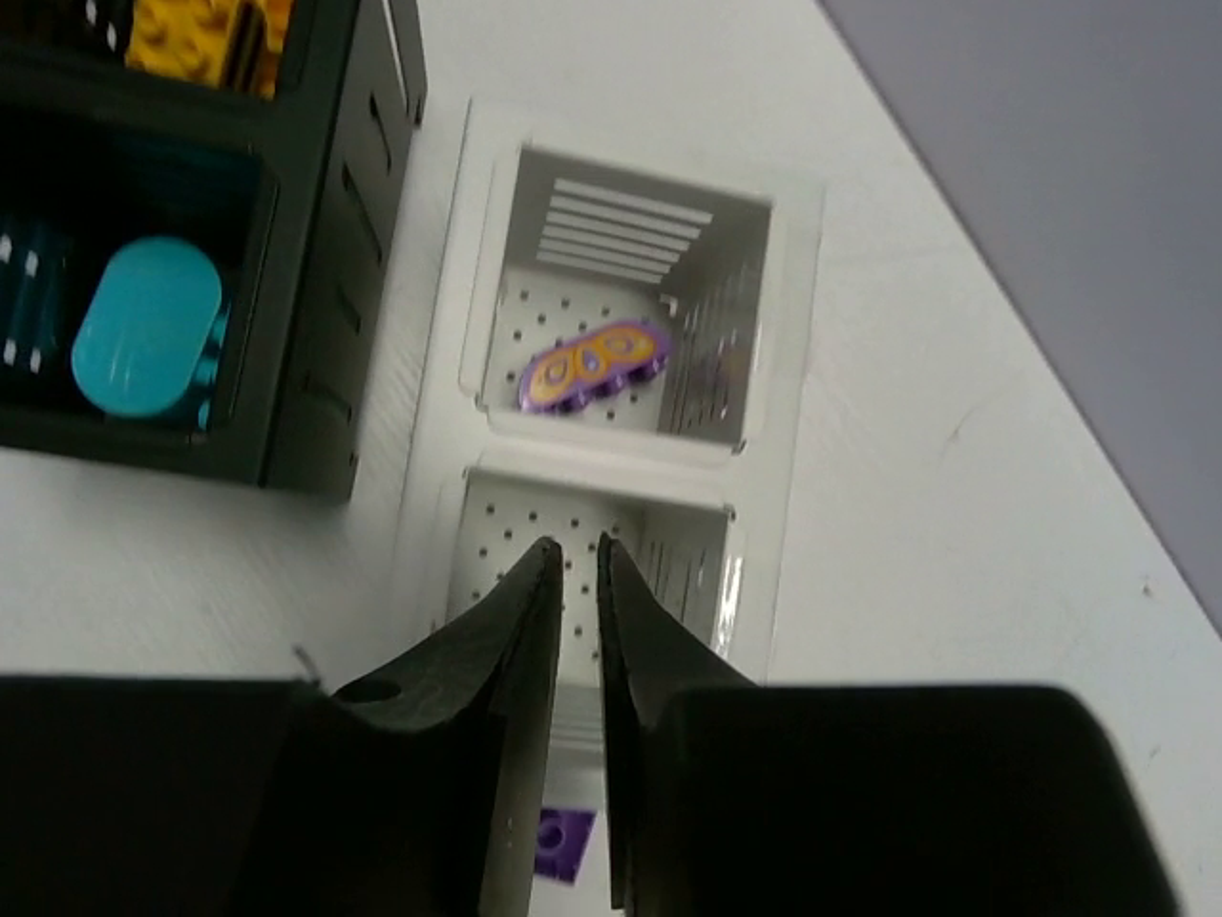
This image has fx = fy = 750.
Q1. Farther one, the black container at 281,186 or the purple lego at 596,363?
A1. the purple lego

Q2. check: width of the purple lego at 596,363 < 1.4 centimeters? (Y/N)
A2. N

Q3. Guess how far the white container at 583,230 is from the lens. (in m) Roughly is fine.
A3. approx. 0.26 meters

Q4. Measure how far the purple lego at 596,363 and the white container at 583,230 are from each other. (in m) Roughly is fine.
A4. approx. 0.05 meters

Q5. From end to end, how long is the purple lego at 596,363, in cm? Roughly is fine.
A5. approx. 6 centimeters

